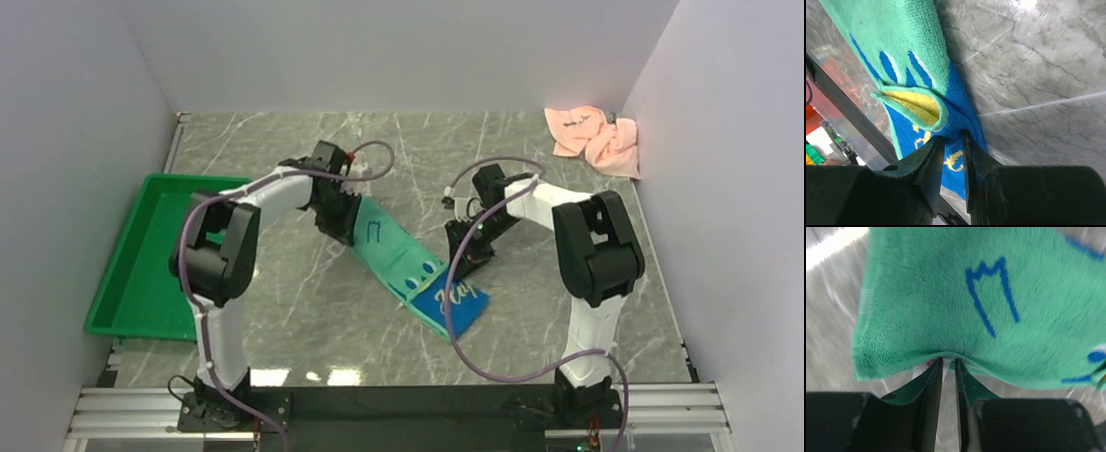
- how much distance between gripper fingers and the blue cloth at (965, 117)
(A) 0.2 inches
(B) 0.1 inches
(C) 0.5 inches
(D) 0.9 inches
- D
